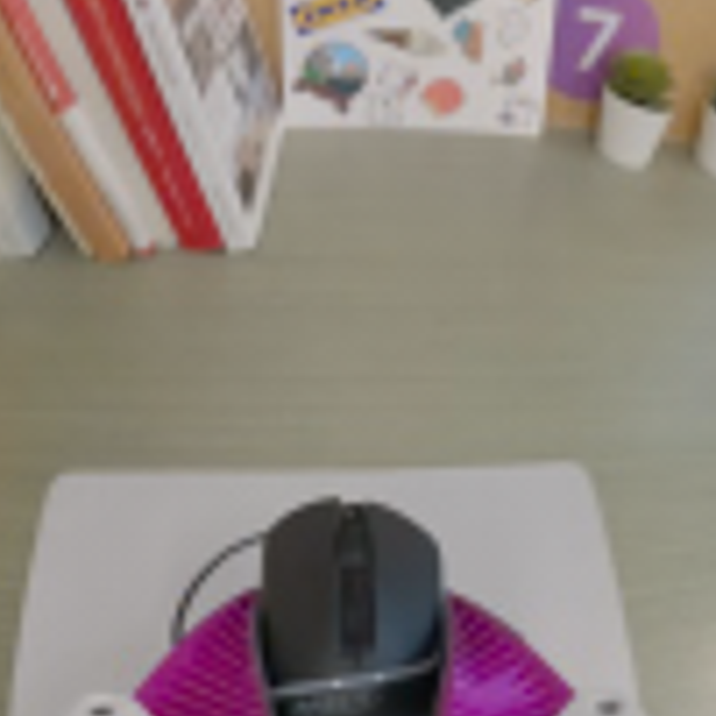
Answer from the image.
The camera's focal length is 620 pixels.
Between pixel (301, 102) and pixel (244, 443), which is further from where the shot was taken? Pixel (301, 102).
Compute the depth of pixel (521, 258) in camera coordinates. 374 millimetres.
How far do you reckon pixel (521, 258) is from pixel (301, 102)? 216 millimetres.
